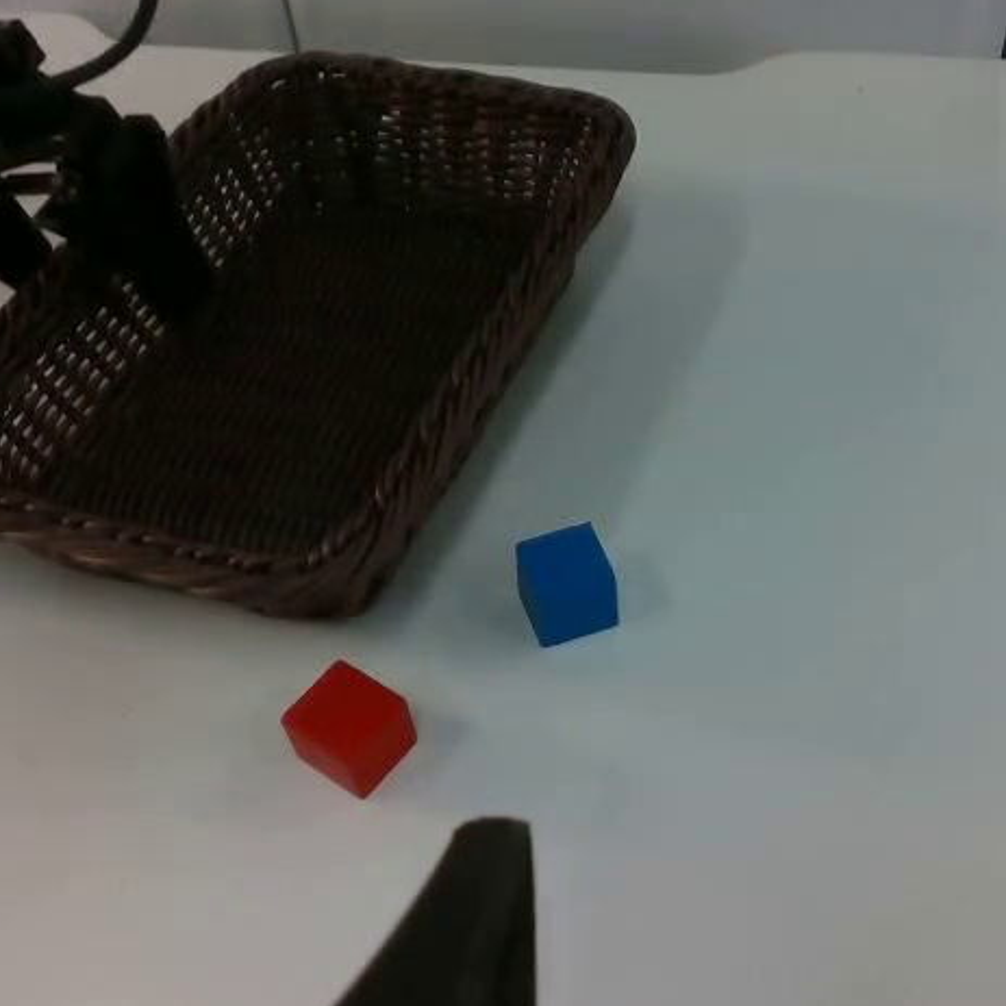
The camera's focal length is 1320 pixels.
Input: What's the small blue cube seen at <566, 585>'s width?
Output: 3.7 cm
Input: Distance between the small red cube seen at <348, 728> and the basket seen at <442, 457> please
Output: 10.7 cm
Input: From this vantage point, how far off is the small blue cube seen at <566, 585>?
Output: 46.2 cm
